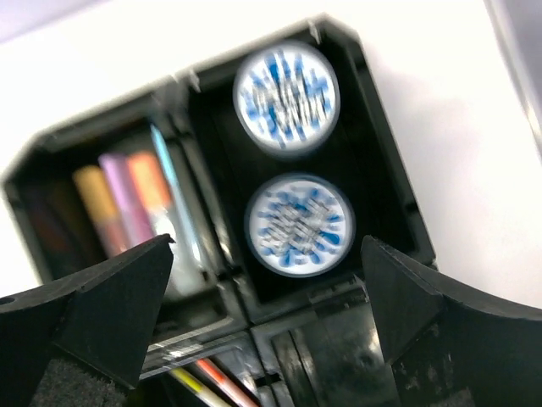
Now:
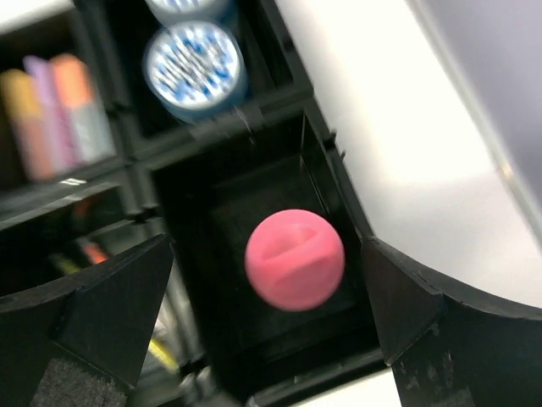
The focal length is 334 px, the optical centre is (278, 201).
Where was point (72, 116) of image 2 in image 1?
[156, 219]
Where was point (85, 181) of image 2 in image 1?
[204, 343]
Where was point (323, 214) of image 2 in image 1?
hidden
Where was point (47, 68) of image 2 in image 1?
[124, 165]
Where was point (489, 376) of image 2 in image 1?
on the gripper
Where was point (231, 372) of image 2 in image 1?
out of view
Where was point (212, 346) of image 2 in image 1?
out of view
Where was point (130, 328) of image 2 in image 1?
on the gripper
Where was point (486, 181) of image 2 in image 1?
out of view
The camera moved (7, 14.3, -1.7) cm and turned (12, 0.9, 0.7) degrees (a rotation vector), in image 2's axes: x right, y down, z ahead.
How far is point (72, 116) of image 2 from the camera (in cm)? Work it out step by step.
In image 1: (156, 219)
Lens distortion: small
With the camera's turn undone = (156, 219) rotated by (-12, -0.9, -0.7) degrees = (146, 293)
Disparity in y = 293 − 116 = 177 px
Pixels from centre = 293 − 201 = 92 px
Depth = (focal length × move down − pixels from centre × move ahead) ÷ disparity = (334 × 14.3 − 92 × (-1.7)) ÷ 177 = (4776.2 − (-156.4)) ÷ 177 = 4932.6 ÷ 177 = 27.9 cm
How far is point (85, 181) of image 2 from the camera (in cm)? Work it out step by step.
In image 1: (204, 343)
Lens distortion: small
With the camera's turn undone = (204, 343) rotated by (-12, -0.9, -0.7) degrees = (191, 437)
Disparity in y = 437 − 181 = 256 px
Pixels from centre = 437 − 201 = 236 px
Depth = (focal length × move down − pixels from centre × move ahead) ÷ disparity = (334 × 14.3 − 236 × (-1.7)) ÷ 256 = (4776.2 − (-401.2)) ÷ 256 = 5177.4 ÷ 256 = 20.2 cm
